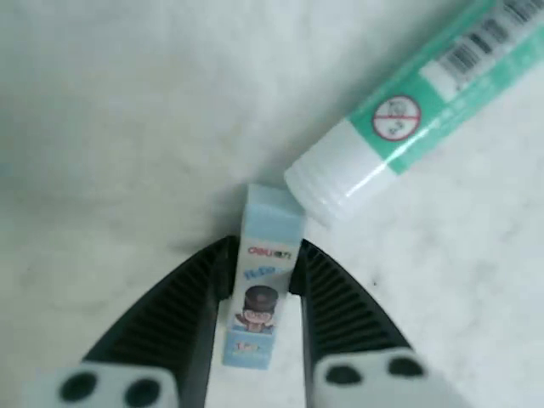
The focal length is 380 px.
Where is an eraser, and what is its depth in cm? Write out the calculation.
Location: (262, 281)
Edge pixels: (236, 274), (288, 282)
Apparent size = √((288 - 236)² + (282 - 274)²) = 53 px
Physical size ≈ 1.8 cm
Depth = focal length · physical size / apparent size = 380 · 1.8 / 53 = 12.9 cm
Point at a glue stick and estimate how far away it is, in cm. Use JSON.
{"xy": [399, 119], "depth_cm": 11.2}
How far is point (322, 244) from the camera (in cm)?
15.7
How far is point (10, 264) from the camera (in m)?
0.146
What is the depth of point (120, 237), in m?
0.144
